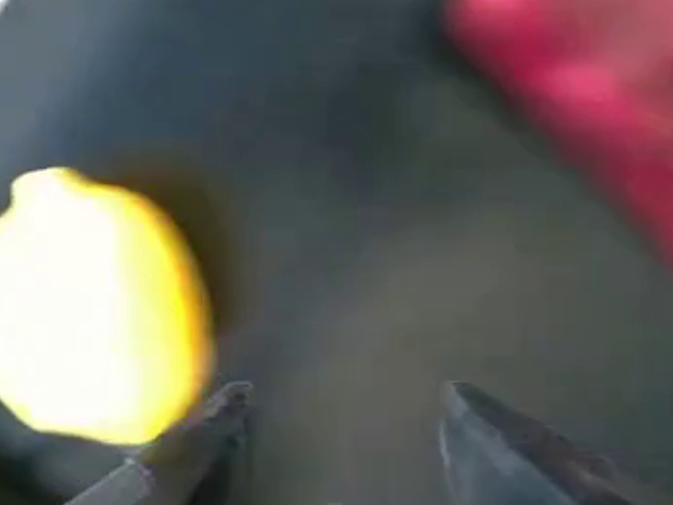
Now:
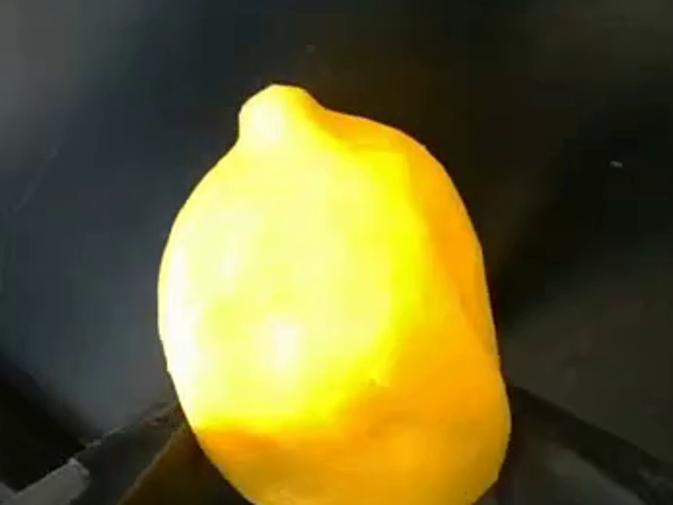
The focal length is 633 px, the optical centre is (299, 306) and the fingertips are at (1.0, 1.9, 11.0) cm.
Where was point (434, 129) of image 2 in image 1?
[196, 220]
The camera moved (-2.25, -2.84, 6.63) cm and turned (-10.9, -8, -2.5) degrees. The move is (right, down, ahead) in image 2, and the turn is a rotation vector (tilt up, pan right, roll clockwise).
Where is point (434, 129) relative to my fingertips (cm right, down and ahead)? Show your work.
Match in image 1: (196, 220)
Lens distortion: small
Without the rotation = (196, 220) rotated by (10.9, 8, 2.5) degrees = (290, 92)
Shift in x = 290 − 434 = -144 px
Pixels from centre = 290 − 299 = -9 px
Depth = (focal length × move right − pixels from centre × move ahead) / shift = (633 × (-2.25) − (-9) × 6.63) / (-144) = (-1424.25 − (-59.67)) / (-144) = -1364.58 / (-144) = 9.5 cm
Right of the camera = (x − centre x) × depth / focal length = (434 − 299) × 9.5 / 633 = 2.0 cm
Down from the camera = (y − centre y) × depth / focal length = (129 − 306) × 9.5 / 633 = -2.7 cm
Offset = (right, down, depth) − fingertips = (2.0, -2.7, 9.5) − (1.0, 1.9, 11.0) = (1.0, -4.6, -1.5) cm
Would closing now pinch that exact spot? no
